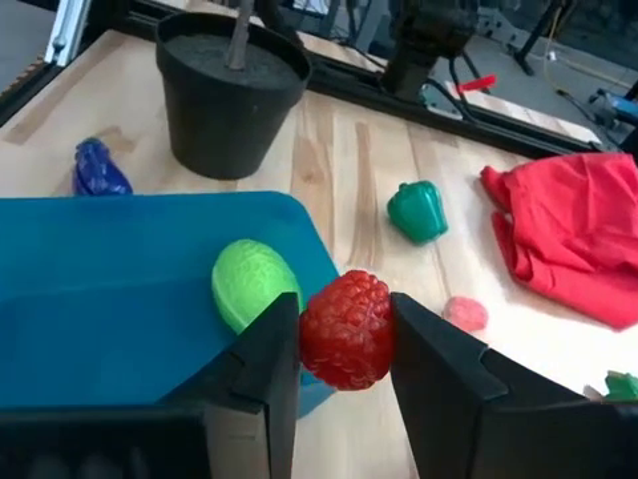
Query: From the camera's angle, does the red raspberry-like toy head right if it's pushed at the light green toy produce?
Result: no
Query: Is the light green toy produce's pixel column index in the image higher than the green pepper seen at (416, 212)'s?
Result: no
